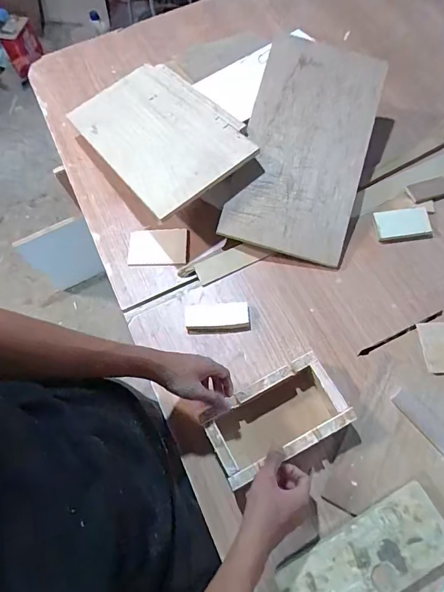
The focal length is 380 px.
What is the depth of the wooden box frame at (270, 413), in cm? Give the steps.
Endpoints: (216, 456), (335, 384)
Actual size: about 21.2 cm
Apparent size = sqrt((335 - 216)^2 + (456 - 384)^2) = 139 px
Depth = focal length * actual size / apparent size = 380 * 21.2 / 139 = 58.0 cm
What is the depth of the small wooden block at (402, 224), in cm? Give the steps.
Endpoints: (375, 228), (430, 221)
Actual size: about 10.5 cm
Apparent size = sqrt((430 - 375)^2 + (228 - 221)^2) = 55 px
Depth = focal length * actual size / apparent size = 380 * 10.5 / 55 = 72.5 cm
